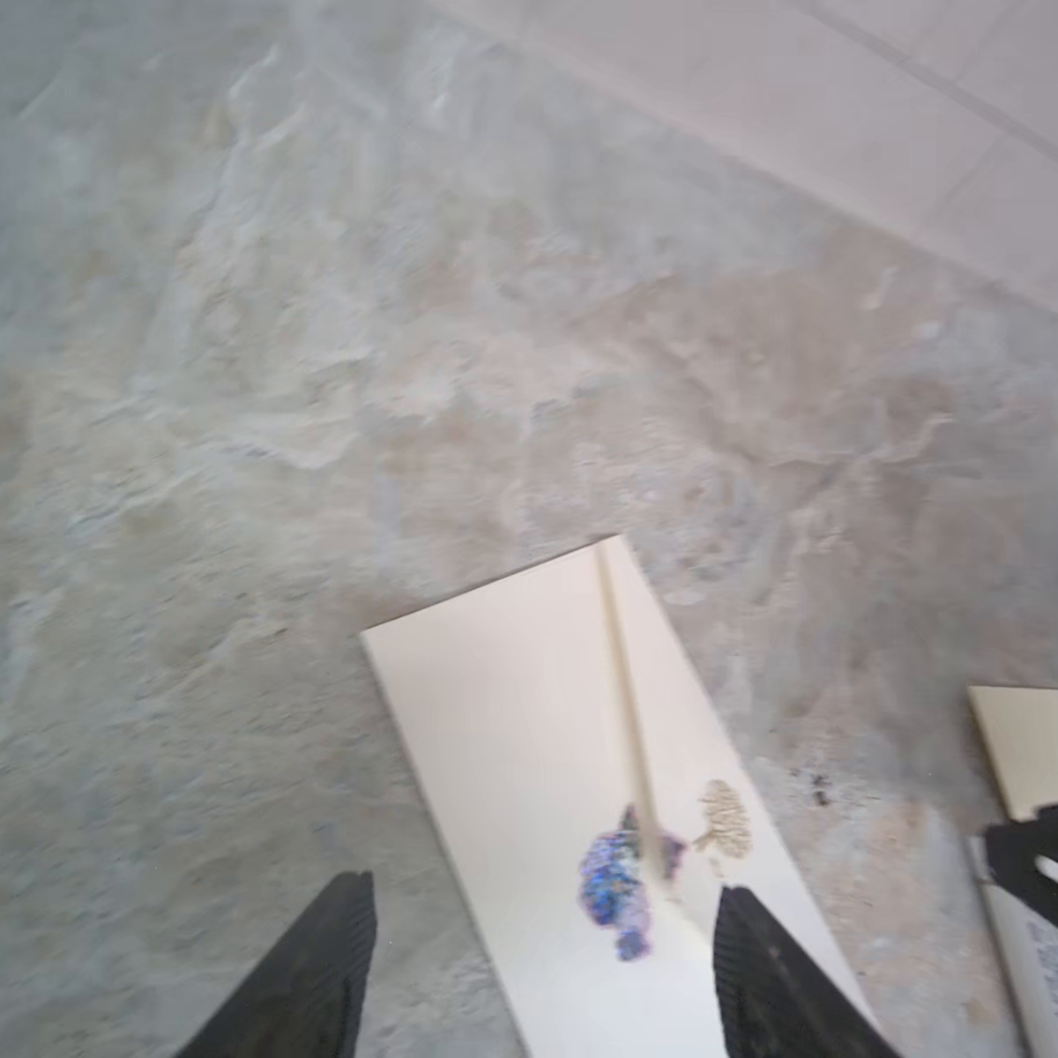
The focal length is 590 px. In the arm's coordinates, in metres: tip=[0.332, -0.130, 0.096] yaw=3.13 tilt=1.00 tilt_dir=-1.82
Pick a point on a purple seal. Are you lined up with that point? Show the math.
Purple seal: pixel (610, 881)
Going straight down, the gripper lands at: (426, 907)
Error right in the image ≈ 0.058 m
Error up in the image ≈ 0.006 m
Image right, in the arm's axes = (cos(yaw), sin(yaw)) = (cos(3.13), sin(3.13)) = (-1.000, 0.012)
Image up, in the arm's axes = (-sin(yaw), cos(yaw)) = (-0.012, -1.000)
Move = error right * image right + error up * image up = 0.058 * (-1.000, 0.012) + 0.006 * (-0.012, -1.000) = (-0.058, -0.005) m
Target = tip + move = (0.332, -0.130) + (-0.058, -0.005) = (0.274, -0.135) m
Length of the move = sqrt((-0.058)^2 + (-0.005)^2) = 0.058 m
Lined up (within 0.02 m)? 0.058 >= 0.02, so no
